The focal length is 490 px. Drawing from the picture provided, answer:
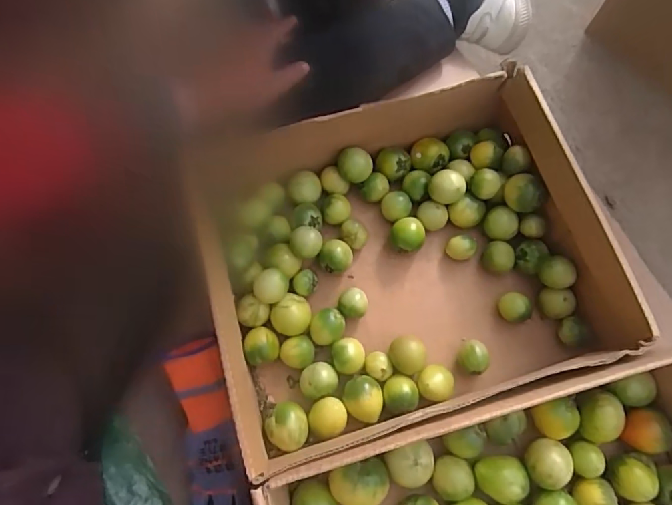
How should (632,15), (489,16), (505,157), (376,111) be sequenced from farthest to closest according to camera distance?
(632,15)
(489,16)
(505,157)
(376,111)

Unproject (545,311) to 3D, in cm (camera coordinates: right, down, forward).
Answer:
(20.7, 5.8, 49.2)

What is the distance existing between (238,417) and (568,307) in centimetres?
32.4

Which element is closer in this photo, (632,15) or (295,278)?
(295,278)

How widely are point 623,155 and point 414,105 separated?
37.6 centimetres

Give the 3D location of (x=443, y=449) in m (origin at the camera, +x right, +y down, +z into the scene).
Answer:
(0.096, 0.176, 0.443)

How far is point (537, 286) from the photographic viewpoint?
0.50 meters

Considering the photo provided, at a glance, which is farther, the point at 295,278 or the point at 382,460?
the point at 295,278

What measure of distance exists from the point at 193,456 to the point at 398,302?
0.805 ft

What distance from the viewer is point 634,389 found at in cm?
43.6

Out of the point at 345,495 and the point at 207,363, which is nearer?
the point at 345,495

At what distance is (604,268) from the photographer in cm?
42.3

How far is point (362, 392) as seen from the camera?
445mm

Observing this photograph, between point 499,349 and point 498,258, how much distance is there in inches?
3.55

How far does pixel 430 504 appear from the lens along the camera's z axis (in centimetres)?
41.2

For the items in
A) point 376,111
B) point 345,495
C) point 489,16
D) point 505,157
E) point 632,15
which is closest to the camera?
point 345,495

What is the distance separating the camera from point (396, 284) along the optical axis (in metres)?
0.51

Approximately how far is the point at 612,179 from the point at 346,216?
15.30 inches

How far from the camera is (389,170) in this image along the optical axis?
512 millimetres

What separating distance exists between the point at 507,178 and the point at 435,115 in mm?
96

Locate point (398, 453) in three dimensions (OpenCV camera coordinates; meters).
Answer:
(0.053, 0.169, 0.417)

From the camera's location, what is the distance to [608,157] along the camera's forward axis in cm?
65.8

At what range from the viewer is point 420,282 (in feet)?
1.68
